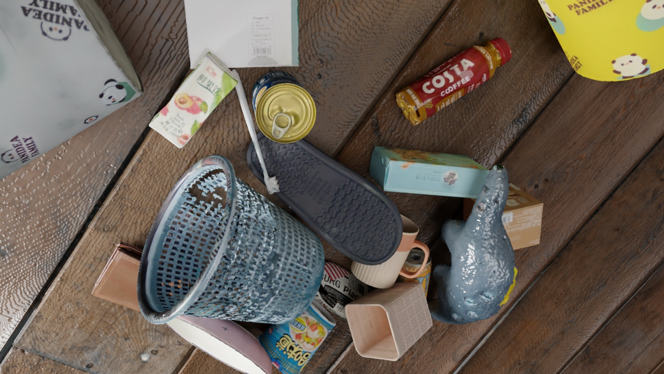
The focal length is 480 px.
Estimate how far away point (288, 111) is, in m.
0.60
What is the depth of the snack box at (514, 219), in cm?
80.3
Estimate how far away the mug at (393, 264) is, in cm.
77.5
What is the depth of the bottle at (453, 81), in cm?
70.8
